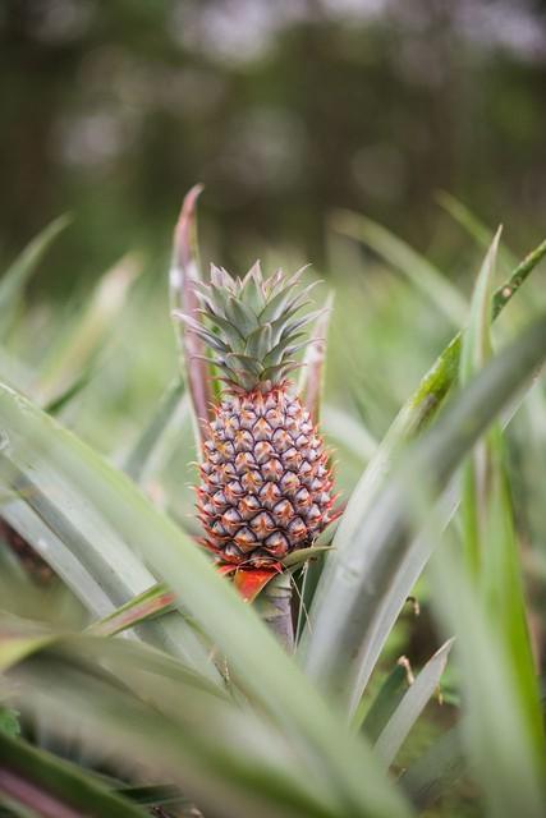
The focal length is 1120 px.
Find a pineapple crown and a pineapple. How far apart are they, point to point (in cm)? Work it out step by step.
Pineapple crown: at (251, 325), depth ≈ 84.3 cm
Pineapple: at (258, 424), depth ≈ 83.2 cm
Offset across the image ≈ 7.5 cm
Depth offset = 84.3 - 83.2 = 1.1 cm
Distance = √(offset across the image² + depth offset²) = √(7.5² + 1.1²) = 7.6 cm
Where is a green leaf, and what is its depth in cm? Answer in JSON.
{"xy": [189, 304], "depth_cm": 99.1}
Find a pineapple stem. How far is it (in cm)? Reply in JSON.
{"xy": [278, 609], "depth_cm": 82.2}
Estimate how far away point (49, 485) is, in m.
0.815
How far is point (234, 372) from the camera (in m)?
0.853
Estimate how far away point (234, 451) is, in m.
0.836
